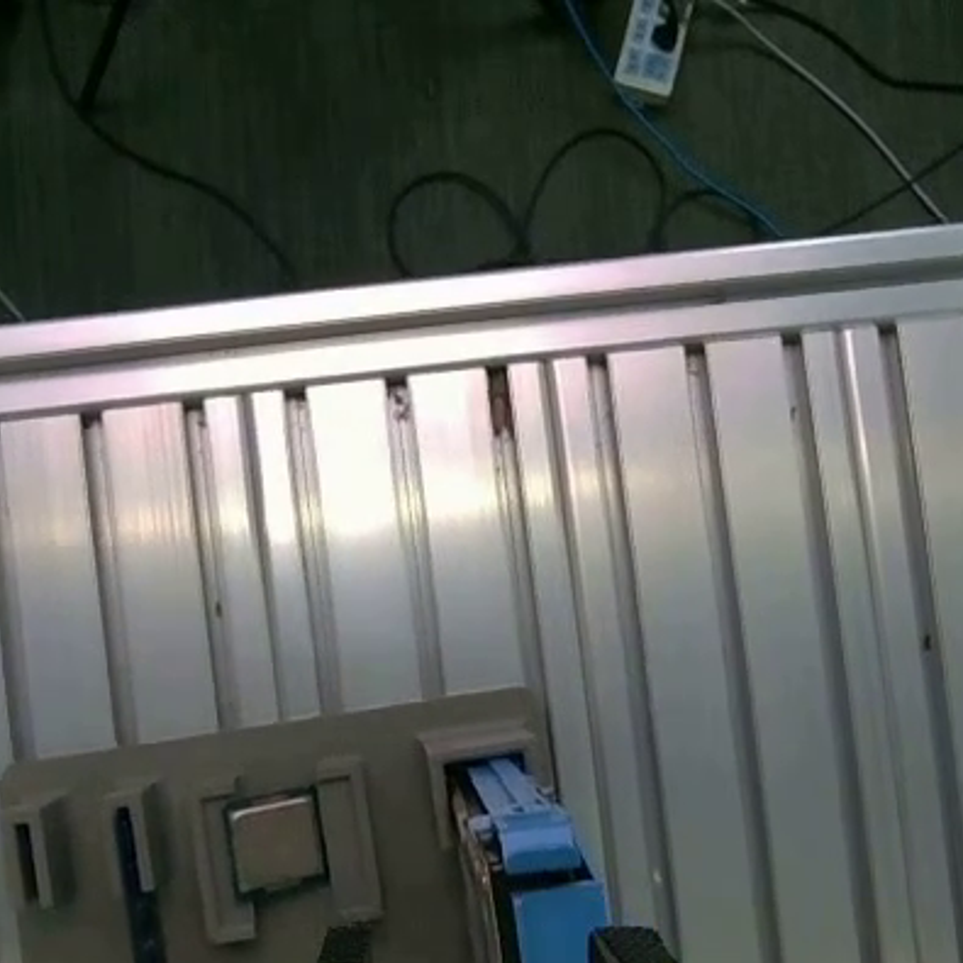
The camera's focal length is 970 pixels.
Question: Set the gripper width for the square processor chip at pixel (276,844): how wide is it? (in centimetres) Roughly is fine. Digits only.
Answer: 3

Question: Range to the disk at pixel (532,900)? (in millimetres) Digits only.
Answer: 217

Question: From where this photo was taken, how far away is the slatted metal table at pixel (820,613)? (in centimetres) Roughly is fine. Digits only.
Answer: 39

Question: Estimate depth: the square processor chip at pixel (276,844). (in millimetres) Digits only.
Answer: 356

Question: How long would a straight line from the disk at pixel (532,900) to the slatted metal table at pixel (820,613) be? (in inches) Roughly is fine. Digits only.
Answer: 9

